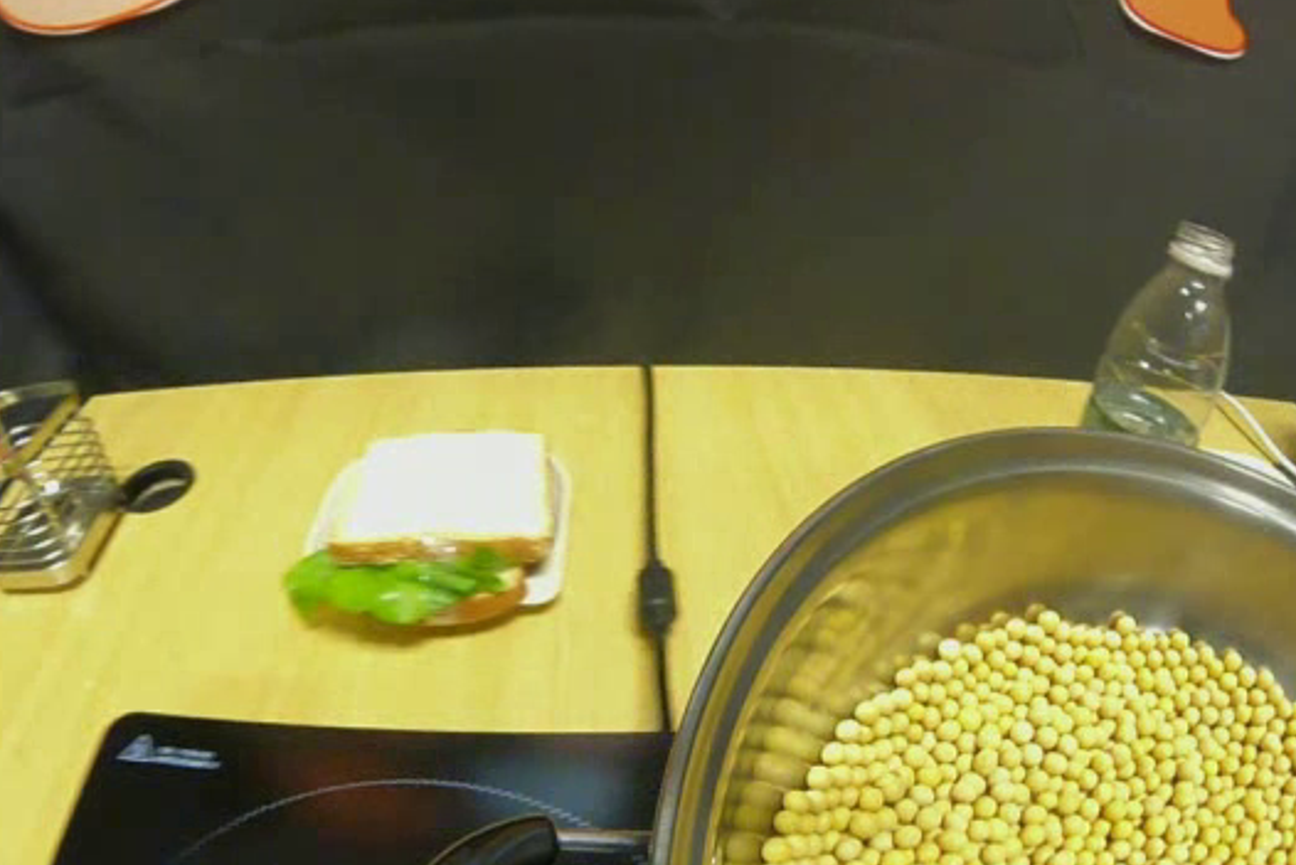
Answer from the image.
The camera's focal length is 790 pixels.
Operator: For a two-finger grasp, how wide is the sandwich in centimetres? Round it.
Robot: 12cm
